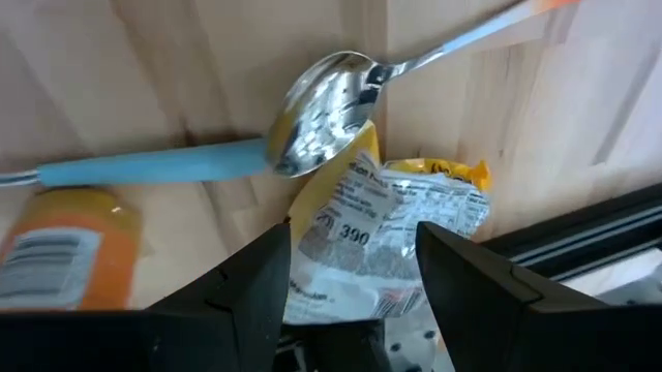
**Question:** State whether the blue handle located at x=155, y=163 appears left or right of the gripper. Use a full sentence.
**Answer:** To reach the blue handle located at x=155, y=163, the hand has to go left.

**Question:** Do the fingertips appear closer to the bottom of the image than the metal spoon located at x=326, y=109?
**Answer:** Yes.

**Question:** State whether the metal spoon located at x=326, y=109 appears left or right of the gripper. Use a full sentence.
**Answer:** To reach the metal spoon located at x=326, y=109, the hand has to go left.

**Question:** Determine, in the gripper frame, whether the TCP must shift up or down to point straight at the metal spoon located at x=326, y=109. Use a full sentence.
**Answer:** In gripper coordinates, pointing straight at the metal spoon located at x=326, y=109 requires the gripper to move up.

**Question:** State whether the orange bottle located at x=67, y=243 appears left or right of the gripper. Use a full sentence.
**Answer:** To reach the orange bottle located at x=67, y=243, the hand has to go left.

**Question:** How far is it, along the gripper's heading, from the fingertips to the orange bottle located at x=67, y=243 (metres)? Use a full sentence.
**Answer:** Looking down the gripper's axis, the fingertips are behind the orange bottle located at x=67, y=243 by 0.019 m.

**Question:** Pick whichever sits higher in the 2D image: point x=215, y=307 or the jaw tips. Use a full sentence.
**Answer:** The jaw tips are higher in the 2D image.

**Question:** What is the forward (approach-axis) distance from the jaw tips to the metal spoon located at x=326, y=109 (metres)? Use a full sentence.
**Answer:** The approach depth from the fingertips to the metal spoon located at x=326, y=109 is about 0.043 m.

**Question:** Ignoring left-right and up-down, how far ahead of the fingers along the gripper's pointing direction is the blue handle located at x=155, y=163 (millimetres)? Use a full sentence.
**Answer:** The fingertips would draw even with the blue handle located at x=155, y=163 after a forward move of 40 mm.

